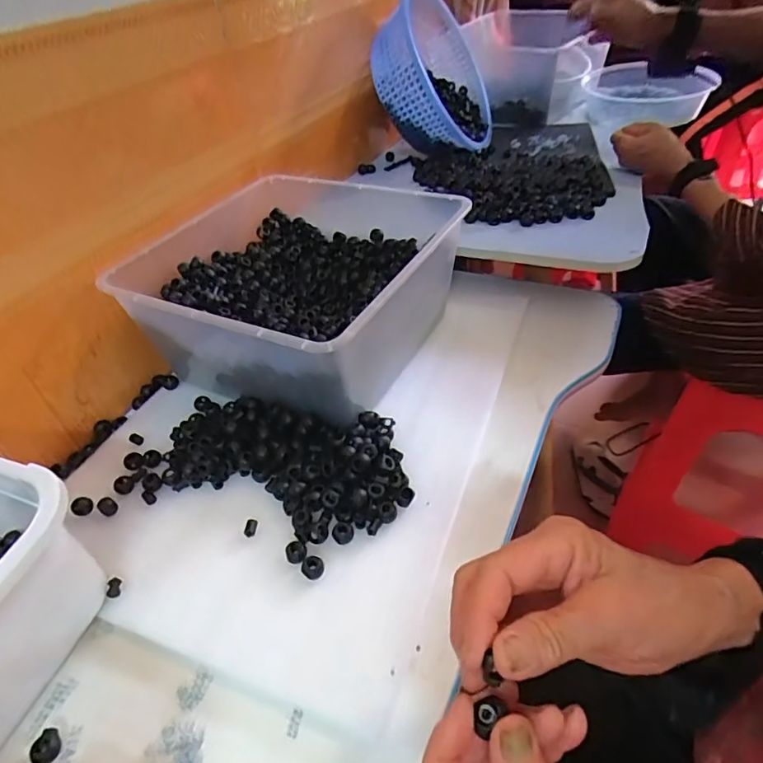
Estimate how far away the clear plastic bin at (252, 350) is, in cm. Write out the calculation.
Endpoints: (96, 282), (452, 282)
Real size ≈ 41.1 cm
Size in pixels = 452 − 96 = 356 px
Focal length ≈ 520 px
Distance = focal length × real size ÷ size in pixels = 520 × 41.1 ÷ 356 = 60.0 cm
